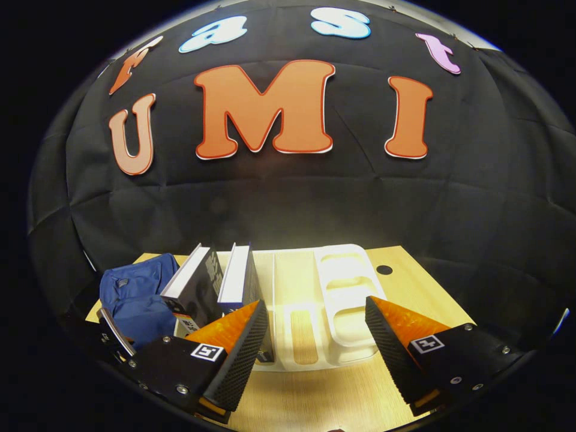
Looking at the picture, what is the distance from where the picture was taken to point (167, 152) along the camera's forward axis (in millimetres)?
467

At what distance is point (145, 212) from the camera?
1.913 feet

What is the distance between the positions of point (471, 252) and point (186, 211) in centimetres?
112.5

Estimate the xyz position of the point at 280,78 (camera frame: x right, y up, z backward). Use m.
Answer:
(-0.030, 0.390, -0.366)

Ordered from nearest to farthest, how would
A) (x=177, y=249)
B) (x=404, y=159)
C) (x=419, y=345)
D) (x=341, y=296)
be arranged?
(x=419, y=345) → (x=341, y=296) → (x=404, y=159) → (x=177, y=249)

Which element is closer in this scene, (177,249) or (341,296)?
(341,296)

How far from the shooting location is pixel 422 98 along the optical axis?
370 millimetres

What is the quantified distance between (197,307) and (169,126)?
528 millimetres

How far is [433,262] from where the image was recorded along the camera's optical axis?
0.636 meters

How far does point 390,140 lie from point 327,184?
24.4 cm

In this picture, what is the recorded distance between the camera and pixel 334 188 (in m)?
0.545

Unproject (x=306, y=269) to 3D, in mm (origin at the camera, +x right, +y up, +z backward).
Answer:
(39, -130, -400)

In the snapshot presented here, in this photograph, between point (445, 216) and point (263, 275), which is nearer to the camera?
point (263, 275)

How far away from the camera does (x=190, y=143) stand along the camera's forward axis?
1.501 feet

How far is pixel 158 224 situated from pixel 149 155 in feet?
0.956

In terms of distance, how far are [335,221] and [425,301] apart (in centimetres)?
39.4

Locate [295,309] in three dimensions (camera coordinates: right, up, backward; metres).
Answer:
(0.014, -0.260, -0.421)

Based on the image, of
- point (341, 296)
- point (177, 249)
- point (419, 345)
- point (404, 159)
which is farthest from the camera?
point (177, 249)

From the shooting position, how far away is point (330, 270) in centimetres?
33.4

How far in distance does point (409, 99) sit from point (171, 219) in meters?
0.886

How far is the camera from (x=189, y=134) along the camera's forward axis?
0.441 m

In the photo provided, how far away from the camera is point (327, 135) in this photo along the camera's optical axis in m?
0.456

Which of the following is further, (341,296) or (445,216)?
(445,216)
